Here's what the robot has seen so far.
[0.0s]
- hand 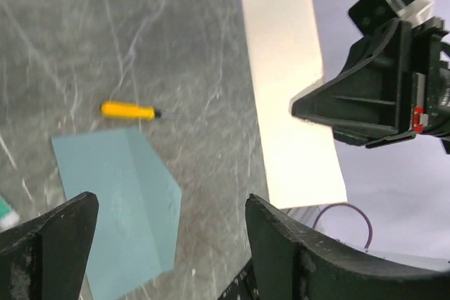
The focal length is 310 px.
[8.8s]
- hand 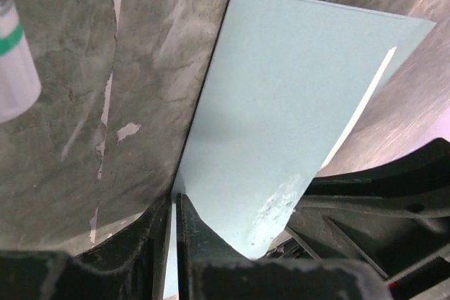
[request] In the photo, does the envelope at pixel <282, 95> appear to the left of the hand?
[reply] nope
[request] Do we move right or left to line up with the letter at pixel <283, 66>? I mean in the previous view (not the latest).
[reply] right
